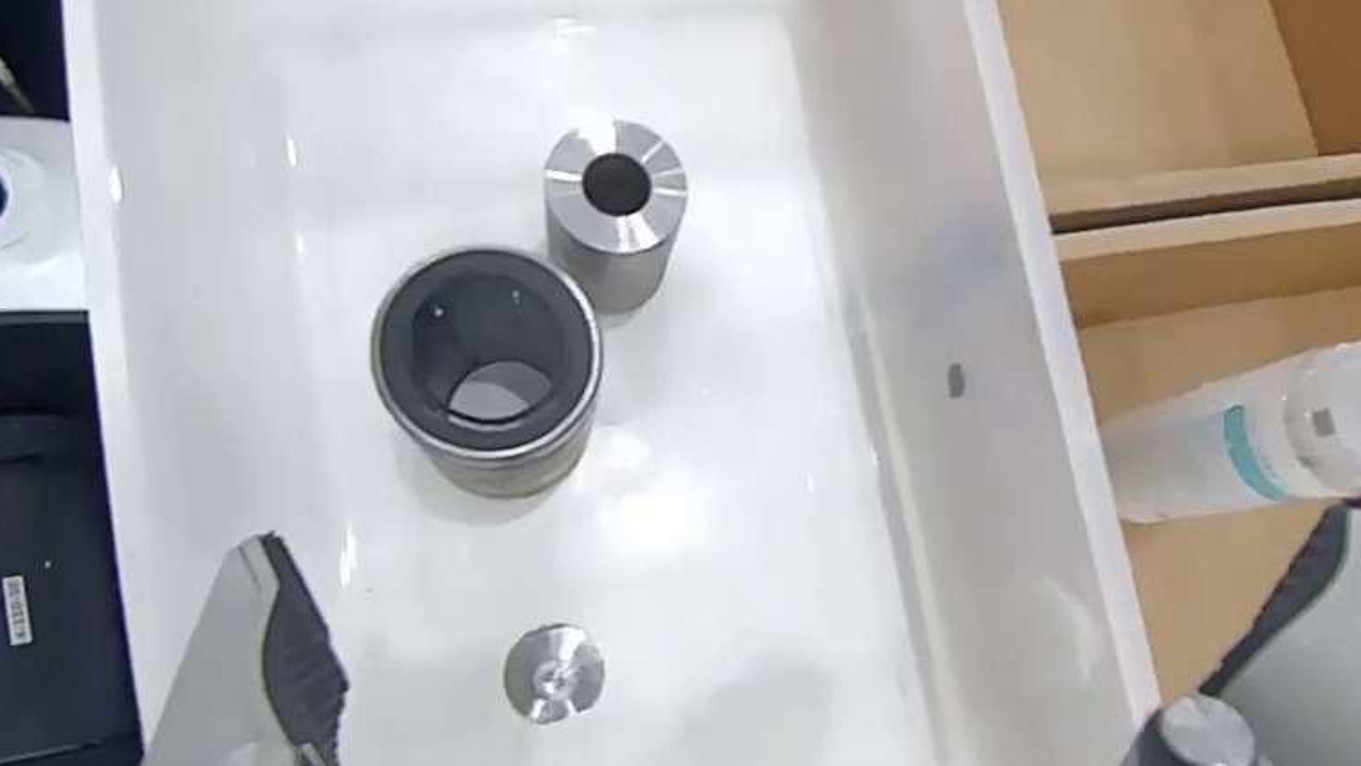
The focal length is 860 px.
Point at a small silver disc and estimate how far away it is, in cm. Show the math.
Location: (556, 673)
Edges: (506, 695), (600, 651)
Span in the image = √((600 - 506)² + (695 - 651)²) = 104 px
Physical span ≈ 3.0 cm
Depth = focal length × physical span / span in the image = 860 × 3.0 / 104 = 24.8 cm
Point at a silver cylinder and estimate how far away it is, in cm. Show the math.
Location: (611, 224)
Edges: (547, 224), (683, 212)
Span in the image = √((683 - 547)² + (224 - 212)²) = 137 px
Physical span ≈ 3.6 cm
Depth = focal length × physical span / span in the image = 860 × 3.6 / 137 = 22.6 cm
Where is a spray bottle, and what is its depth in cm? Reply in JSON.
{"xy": [1318, 435], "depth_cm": 20.8}
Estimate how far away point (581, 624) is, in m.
0.260
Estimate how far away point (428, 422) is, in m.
0.192
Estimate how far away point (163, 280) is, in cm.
17.4
